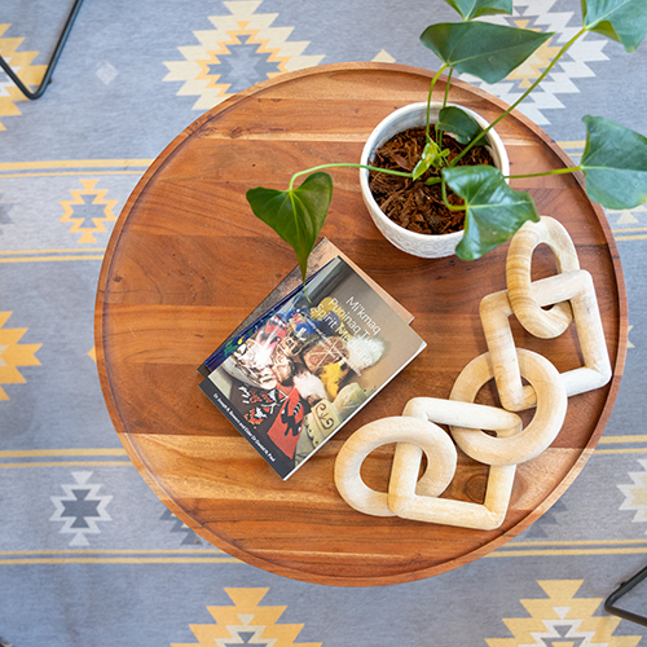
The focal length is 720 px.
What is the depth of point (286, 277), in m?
0.886
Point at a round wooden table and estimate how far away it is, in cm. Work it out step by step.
Position in the image: (240, 262)
Opposite edges: (208, 114), (449, 568)
Size in pixels = √((449 − 208)² + (568 − 114)²) = 514 px
True size ≈ 62.9 cm
Distance from the camera = focal length × true size / size in pixels = 720 × 62.9 / 514 = 88.1 cm
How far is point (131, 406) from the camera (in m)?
0.878
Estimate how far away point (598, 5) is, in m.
0.673
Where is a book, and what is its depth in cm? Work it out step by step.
Position in the image: (309, 360)
Opposite edges: (240, 432), (379, 287)
Size in pixels = √((379 − 240)² + (432 − 287)²) = 201 px
True size ≈ 23.9 cm
Distance from the camera = focal length × true size / size in pixels = 720 × 23.9 / 201 = 85.6 cm
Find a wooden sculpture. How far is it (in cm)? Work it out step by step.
Position in the image: (491, 418)
Opposite edges: (395, 514), (586, 273)
Size in pixels = √((586 − 395)² + (514 − 273)²) = 308 px
True size ≈ 34.8 cm
Distance from the camera = focal length × true size / size in pixels = 720 × 34.8 / 308 = 81.4 cm
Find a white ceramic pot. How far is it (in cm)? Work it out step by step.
Position in the image: (375, 212)
Opposite edges: (409, 252), (426, 102)
Size in pixels = √((426 − 409)² + (252 − 102)²) = 151 px
True size ≈ 16.4 cm
Distance from the camera = focal length × true size / size in pixels = 720 × 16.4 / 151 = 78.2 cm
